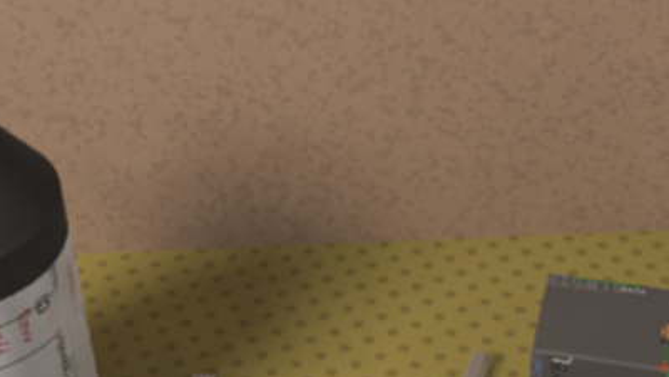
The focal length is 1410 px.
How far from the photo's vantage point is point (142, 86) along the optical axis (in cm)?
50.2

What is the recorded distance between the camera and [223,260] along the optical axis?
540mm

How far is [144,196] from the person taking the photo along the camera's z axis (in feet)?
1.744

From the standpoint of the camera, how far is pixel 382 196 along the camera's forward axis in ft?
1.750

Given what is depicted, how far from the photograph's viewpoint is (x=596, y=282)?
0.422 m

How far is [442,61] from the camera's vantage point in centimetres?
49.8

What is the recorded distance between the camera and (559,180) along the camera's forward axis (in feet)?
1.739

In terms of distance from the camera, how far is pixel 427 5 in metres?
0.485
